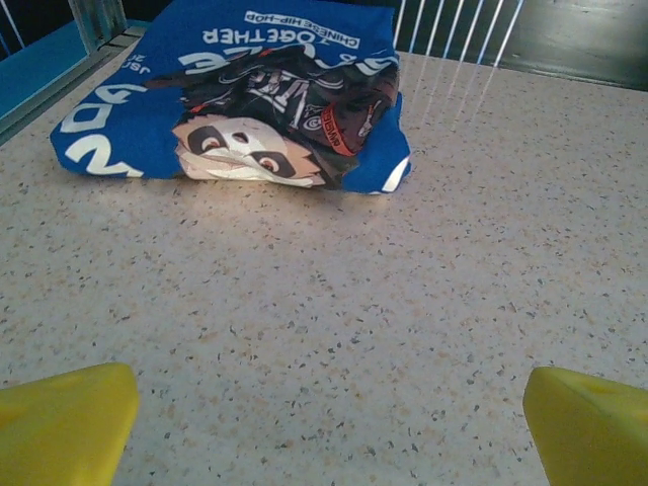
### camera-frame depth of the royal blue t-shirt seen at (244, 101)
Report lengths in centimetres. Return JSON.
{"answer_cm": 22.2}

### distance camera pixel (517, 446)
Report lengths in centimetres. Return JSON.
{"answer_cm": 15.5}

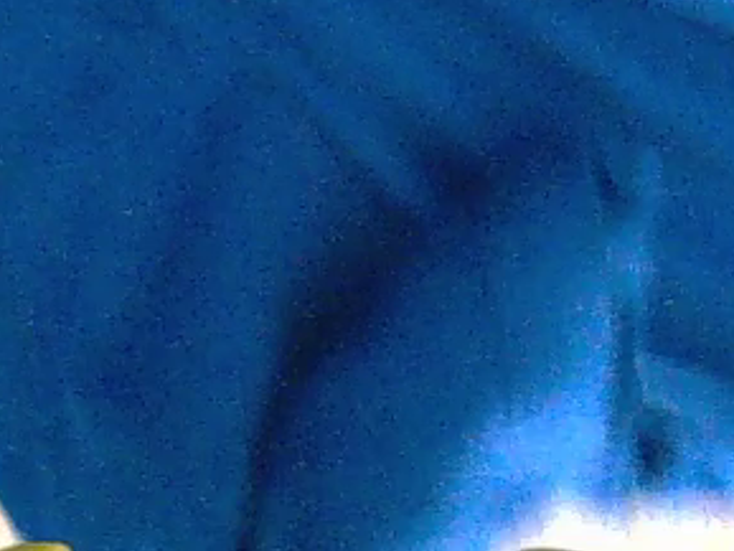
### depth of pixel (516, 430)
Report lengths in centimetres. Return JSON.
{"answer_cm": 17.0}

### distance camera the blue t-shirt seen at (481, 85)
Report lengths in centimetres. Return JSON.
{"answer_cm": 17.8}

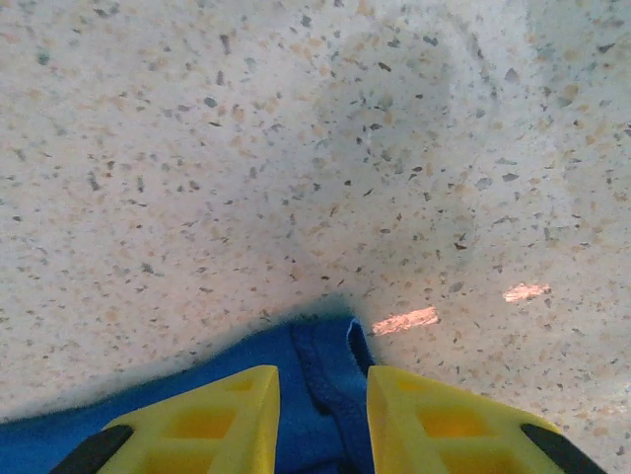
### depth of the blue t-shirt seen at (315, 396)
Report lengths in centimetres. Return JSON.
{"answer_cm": 12.2}

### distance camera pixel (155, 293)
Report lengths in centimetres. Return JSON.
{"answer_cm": 13.1}

